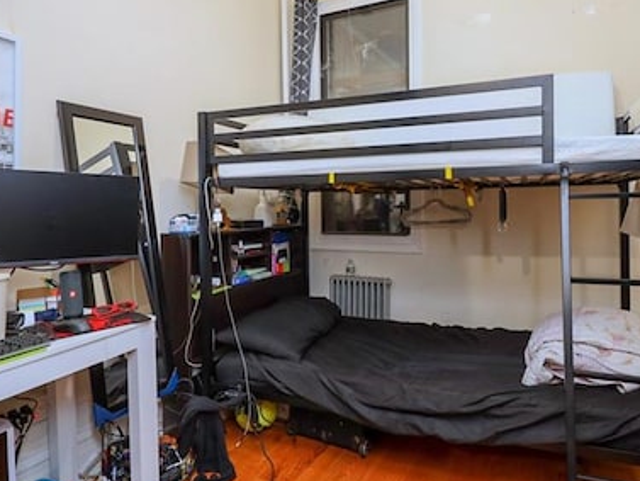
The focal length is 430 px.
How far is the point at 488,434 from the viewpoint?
5.45ft

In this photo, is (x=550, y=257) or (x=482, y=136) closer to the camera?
(x=482, y=136)

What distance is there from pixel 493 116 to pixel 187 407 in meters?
1.76

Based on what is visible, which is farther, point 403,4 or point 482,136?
point 403,4

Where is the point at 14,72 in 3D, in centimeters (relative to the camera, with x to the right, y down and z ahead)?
(-120, -67, 178)

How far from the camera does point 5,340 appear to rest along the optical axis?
4.53ft

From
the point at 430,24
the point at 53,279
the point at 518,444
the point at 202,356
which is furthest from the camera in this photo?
the point at 430,24

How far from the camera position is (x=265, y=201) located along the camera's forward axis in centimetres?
296

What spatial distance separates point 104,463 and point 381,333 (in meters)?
1.46

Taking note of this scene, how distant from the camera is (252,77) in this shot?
307 cm

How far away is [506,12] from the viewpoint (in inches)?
103

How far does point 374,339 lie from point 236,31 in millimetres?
2214

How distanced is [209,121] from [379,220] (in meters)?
1.45

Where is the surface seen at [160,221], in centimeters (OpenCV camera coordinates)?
(-87, -11, 247)

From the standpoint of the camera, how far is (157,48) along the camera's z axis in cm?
237

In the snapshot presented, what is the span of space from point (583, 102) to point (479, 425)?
1.82 meters

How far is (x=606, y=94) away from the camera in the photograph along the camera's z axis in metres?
2.24

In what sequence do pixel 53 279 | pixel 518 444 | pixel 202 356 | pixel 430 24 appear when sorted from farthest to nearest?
1. pixel 430 24
2. pixel 202 356
3. pixel 53 279
4. pixel 518 444

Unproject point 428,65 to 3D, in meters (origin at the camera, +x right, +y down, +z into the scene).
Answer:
(0.77, -1.22, 2.88)

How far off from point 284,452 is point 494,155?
65.2 inches

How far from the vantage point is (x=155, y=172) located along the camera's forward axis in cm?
244

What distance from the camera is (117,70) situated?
86.4 inches

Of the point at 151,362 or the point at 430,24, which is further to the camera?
the point at 430,24
